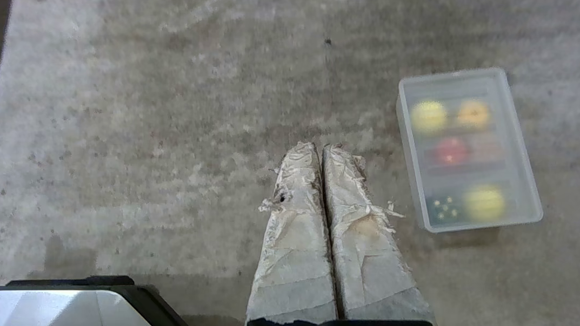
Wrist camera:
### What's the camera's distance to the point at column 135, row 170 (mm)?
Approximately 696 mm.

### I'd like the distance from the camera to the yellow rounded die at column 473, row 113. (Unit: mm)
Depth: 623 mm.

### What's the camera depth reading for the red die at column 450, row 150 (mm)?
Somewhere near 612 mm.

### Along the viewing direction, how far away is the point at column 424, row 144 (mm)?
617 mm, roughly.

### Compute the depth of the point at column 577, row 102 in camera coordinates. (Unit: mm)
The point at column 577, row 102 sits about 679 mm away.

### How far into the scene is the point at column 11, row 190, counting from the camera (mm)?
Around 702 mm.

